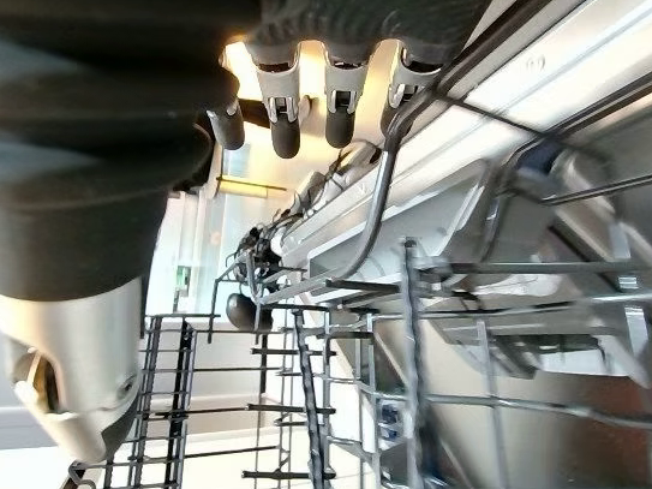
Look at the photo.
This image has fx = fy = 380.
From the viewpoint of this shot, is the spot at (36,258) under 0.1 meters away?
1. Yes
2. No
1. Yes

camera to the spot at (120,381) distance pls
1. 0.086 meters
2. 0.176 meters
1. 0.086 meters

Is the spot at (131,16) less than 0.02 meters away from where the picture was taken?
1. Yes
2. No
2. No

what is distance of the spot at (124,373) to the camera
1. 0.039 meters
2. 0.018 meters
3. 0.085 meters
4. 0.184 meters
3. 0.085 meters

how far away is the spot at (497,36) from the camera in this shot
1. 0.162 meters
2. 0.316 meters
1. 0.162 meters

